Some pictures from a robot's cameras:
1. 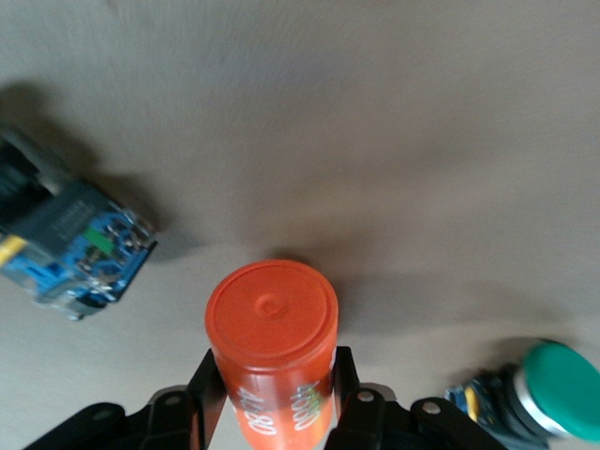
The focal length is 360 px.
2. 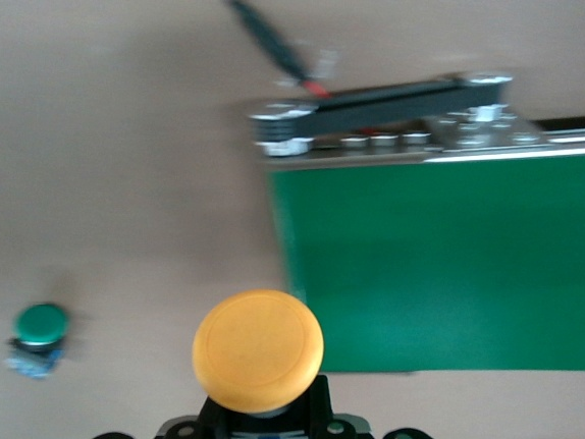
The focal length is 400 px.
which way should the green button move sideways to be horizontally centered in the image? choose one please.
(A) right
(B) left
(A) right
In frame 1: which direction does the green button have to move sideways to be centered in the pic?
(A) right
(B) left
(B) left
